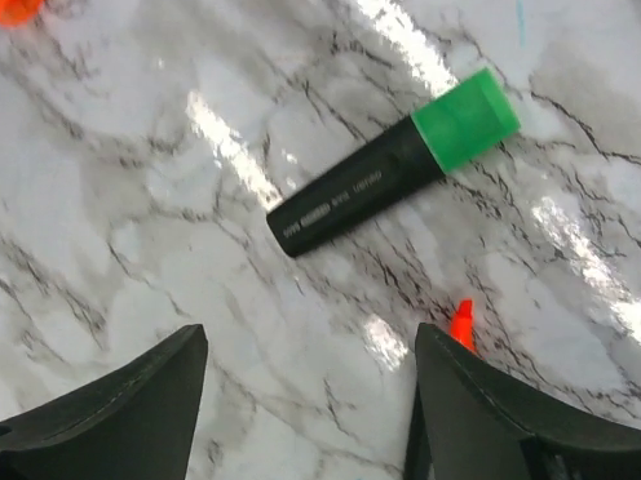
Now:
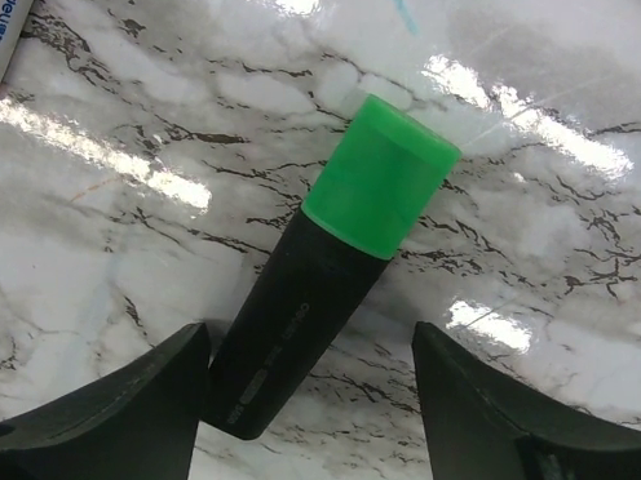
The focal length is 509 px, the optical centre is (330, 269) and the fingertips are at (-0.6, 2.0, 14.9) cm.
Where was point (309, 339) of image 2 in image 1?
[367, 205]
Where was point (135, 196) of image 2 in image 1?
[309, 73]
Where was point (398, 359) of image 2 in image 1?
[418, 258]
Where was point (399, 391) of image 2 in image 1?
[408, 284]
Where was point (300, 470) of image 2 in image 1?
[311, 316]
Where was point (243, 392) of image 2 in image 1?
[305, 215]
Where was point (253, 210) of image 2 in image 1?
[375, 112]
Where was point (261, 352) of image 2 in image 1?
[333, 193]
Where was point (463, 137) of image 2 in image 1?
[525, 120]
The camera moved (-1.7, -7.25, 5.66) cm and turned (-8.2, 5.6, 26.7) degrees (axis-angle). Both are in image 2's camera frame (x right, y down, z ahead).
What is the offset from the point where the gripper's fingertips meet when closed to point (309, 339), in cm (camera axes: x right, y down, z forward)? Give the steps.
In image 1: (367, 205)
Lens distortion: small
With the camera's turn undone = (367, 205) rotated by (8.2, -5.6, -26.7) degrees = (269, 133)
Parallax in y = 133 − 339 = -206 px
Pixels from centre = 133 − 269 = -136 px
Depth = (focal length × move down − pixels from centre × move ahead) ÷ parallax = (509 × (-7.25) − (-136) × 5.66) ÷ (-206) = (-3690.25 − (-769.76)) ÷ (-206) = -2920.49 ÷ (-206) = 14.2 cm
Right of the camera = (x − centre x) × depth ÷ focal length = (309 − 330) × 14.2 ÷ 509 = -0.6 cm
Down from the camera = (y − centre y) × depth ÷ focal length = (339 − 269) × 14.2 ÷ 509 = 2.0 cm
From the fingertips = (right, down, depth) − fingertips = (-0.6, 2.0, 14.2) − (-0.6, 2.0, 14.9) = (0.0, 0.0, -0.7) cm
Between the fingers? yes
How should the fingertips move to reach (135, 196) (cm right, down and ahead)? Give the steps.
In image 1: (309, 73)
Lens distortion: small
With the camera's turn undone = (309, 73) rotated by (8.2, -5.6, -26.7) degrees = (146, 28)
Parallax in y = 28 − 196 = -168 px
Pixels from centre = 28 − 269 = -241 px
Depth = (focal length × move down − pixels from centre × move ahead) ÷ parallax = (509 × (-7.25) − (-241) × 5.66) ÷ (-168) = (-3690.25 − (-1364.06)) ÷ (-168) = -2326.19 ÷ (-168) = 13.8 cm
Right of the camera = (x − centre x) × depth ÷ focal length = (135 − 330) × 13.8 ÷ 509 = -5.3 cm
Down from the camera = (y − centre y) × depth ÷ focal length = (196 − 269) × 13.8 ÷ 509 = -2.0 cm
From the fingertips = (right, down, depth) − fingertips = (-5.3, -2.0, 13.8) − (-0.6, 2.0, 14.9) = (-4.7, -4.0, -1.1) cm
Between the fingers? no
